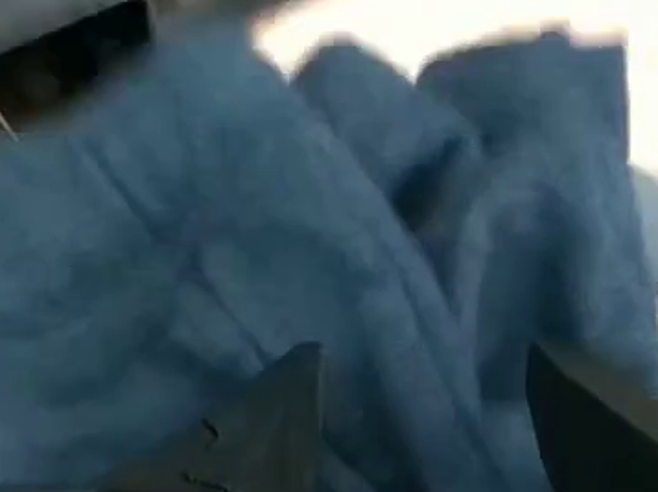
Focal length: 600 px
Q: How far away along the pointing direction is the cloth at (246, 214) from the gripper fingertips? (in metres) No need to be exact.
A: 0.01
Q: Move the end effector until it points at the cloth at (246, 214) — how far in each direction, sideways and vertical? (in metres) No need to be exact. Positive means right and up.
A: -0.03, 0.03
